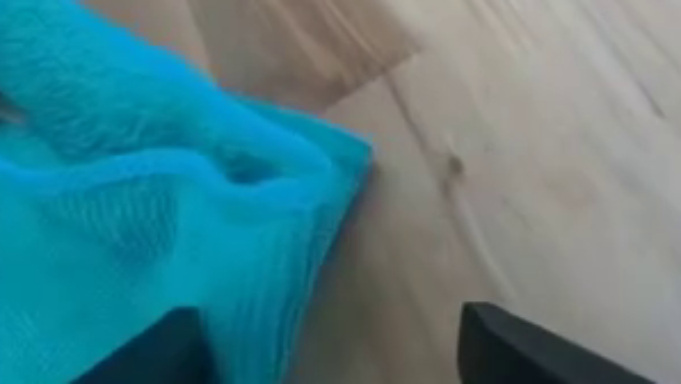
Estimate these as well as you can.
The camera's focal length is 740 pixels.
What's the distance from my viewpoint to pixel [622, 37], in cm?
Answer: 12.2 centimetres
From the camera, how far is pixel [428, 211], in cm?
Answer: 12.7 centimetres
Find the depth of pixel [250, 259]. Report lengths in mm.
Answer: 119 millimetres
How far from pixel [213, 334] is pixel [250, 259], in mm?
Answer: 13 millimetres
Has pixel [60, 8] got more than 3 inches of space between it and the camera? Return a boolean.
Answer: true
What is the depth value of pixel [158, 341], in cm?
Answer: 9.0 centimetres
